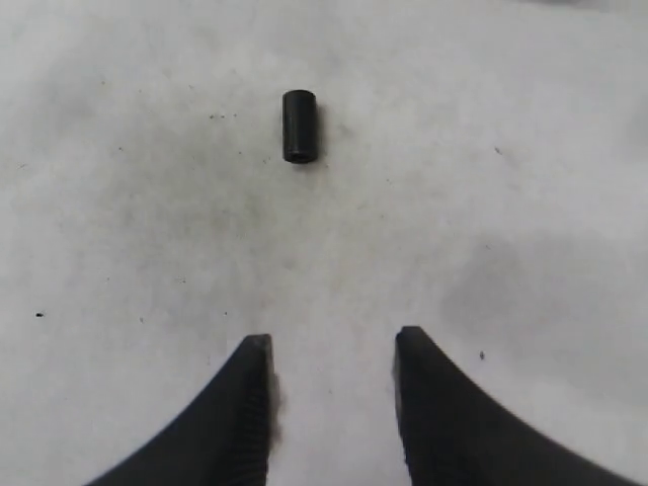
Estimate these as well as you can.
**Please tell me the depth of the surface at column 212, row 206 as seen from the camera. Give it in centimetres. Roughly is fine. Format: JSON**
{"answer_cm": 27}

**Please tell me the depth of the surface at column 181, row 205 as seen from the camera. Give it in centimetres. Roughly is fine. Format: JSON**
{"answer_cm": 27}

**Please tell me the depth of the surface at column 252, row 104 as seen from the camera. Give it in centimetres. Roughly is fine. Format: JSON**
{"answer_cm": 27}

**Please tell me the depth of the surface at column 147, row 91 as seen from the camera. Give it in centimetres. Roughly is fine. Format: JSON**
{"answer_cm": 29}

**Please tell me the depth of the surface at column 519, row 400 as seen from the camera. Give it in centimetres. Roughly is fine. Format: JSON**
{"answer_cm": 21}

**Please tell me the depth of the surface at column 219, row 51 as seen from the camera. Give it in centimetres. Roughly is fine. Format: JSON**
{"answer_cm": 29}

